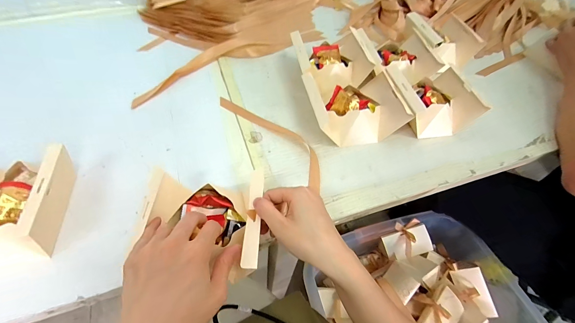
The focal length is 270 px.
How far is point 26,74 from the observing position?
532mm

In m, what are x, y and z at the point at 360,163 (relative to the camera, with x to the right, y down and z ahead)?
(0.122, 0.003, 0.457)

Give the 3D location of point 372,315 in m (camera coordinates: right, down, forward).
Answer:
(0.091, 0.165, 0.293)

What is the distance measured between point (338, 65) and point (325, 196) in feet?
0.861

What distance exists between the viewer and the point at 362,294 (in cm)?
28.9

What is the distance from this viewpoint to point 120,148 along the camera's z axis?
443 millimetres

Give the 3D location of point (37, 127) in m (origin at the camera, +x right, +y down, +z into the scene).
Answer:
(-0.414, -0.056, 0.453)

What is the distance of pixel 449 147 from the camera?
48.3cm

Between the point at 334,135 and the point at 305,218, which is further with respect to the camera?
the point at 334,135

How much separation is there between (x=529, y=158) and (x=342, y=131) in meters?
0.338

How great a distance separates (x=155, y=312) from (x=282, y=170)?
0.262 m

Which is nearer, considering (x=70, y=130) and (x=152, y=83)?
(x=70, y=130)

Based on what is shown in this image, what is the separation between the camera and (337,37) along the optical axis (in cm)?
66.7

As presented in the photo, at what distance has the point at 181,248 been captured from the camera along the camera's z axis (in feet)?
0.817

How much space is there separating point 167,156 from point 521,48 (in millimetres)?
838

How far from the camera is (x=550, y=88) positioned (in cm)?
58.0

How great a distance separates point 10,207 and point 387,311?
44.3 centimetres

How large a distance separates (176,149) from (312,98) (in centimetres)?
24.0

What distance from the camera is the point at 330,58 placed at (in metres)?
0.537

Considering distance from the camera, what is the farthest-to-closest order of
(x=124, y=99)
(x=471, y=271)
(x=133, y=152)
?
(x=471, y=271) → (x=124, y=99) → (x=133, y=152)

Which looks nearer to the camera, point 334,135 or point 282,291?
point 334,135

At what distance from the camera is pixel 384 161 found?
1.517 feet

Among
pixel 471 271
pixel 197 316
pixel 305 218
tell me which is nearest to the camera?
pixel 197 316
